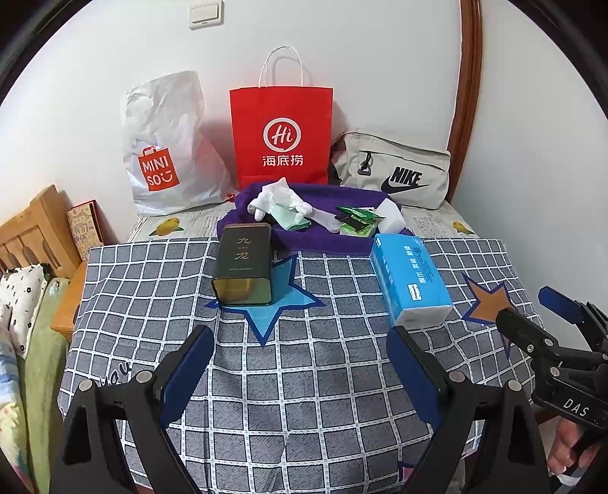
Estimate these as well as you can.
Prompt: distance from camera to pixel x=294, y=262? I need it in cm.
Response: I'd estimate 40 centimetres.

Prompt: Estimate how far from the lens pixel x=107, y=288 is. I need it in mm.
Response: Estimated at 325 millimetres.

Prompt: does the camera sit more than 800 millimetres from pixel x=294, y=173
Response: no

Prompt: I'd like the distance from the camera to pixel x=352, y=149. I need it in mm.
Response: I'd say 532 millimetres.

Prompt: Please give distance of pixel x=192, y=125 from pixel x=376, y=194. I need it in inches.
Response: Somewhere around 18 inches.

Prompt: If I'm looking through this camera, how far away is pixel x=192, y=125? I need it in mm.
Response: Roughly 373 millimetres.

